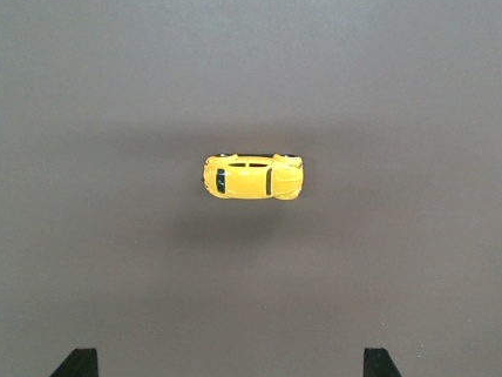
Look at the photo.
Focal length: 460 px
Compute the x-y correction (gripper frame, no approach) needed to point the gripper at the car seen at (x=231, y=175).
left 2.0cm, up 4.6cm
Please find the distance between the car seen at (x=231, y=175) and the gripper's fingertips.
30.9cm
